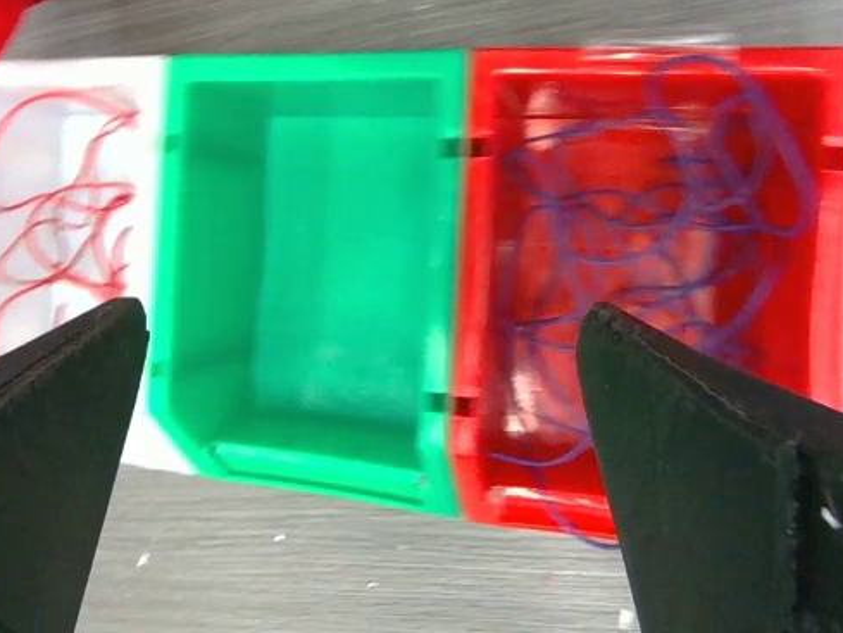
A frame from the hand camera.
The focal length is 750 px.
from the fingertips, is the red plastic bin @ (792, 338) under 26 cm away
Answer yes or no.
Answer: yes
